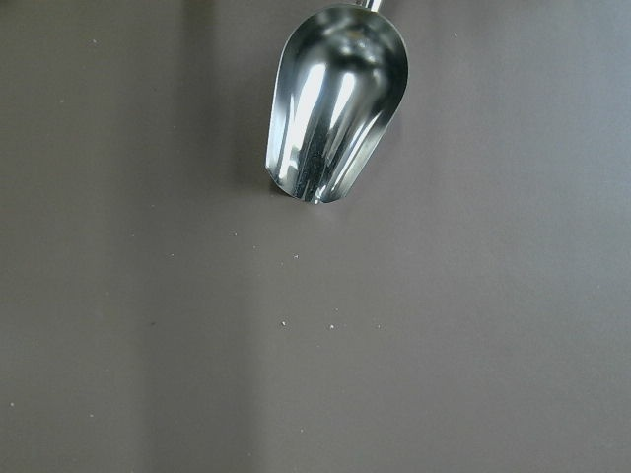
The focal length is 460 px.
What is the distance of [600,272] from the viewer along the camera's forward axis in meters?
0.373

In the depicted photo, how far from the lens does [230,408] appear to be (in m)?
0.369

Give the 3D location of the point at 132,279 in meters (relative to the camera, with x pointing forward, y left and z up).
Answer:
(0.372, 0.150, -0.036)

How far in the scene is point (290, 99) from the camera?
347mm

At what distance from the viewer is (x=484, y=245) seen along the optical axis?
0.374 meters

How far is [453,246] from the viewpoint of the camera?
0.374m

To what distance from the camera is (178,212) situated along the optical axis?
0.374m

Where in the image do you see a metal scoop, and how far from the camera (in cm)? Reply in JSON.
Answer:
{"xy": [336, 109], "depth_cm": 35.3}

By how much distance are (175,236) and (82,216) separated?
3.10 inches

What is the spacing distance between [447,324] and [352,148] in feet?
0.531

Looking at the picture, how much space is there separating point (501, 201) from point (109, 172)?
323mm

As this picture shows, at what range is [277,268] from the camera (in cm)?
37.3

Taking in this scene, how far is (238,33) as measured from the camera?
0.379 meters

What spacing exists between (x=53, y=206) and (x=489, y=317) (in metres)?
0.368

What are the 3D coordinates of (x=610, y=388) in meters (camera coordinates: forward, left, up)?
(0.370, -0.240, -0.125)
